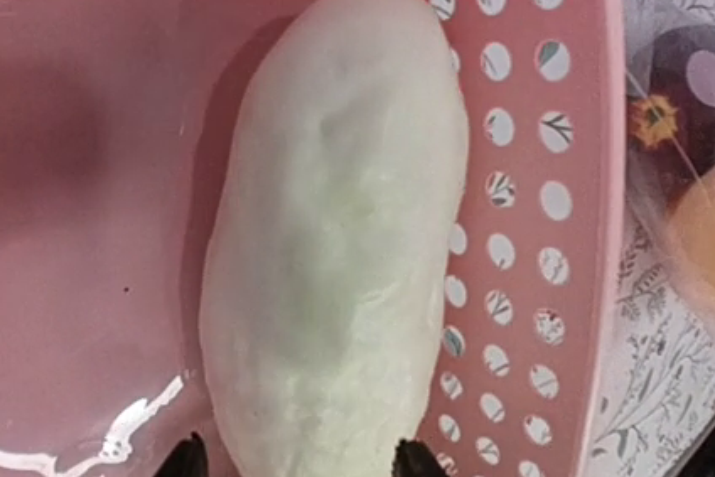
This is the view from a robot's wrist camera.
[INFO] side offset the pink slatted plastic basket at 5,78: left by 69mm
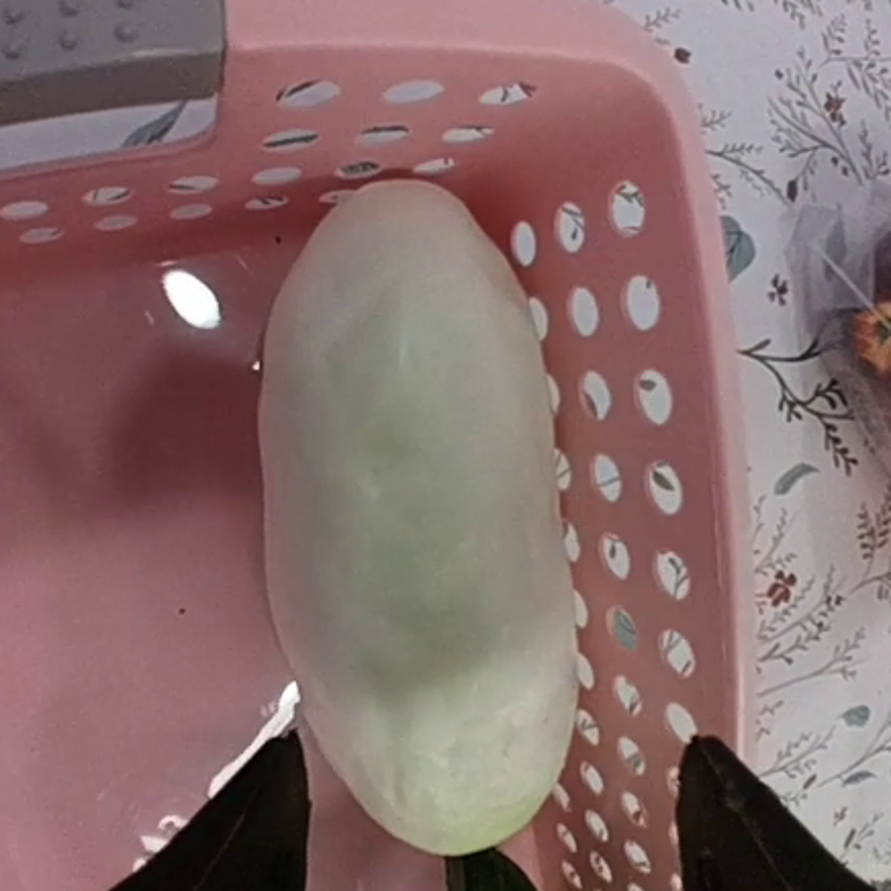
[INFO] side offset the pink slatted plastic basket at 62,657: left by 95mm
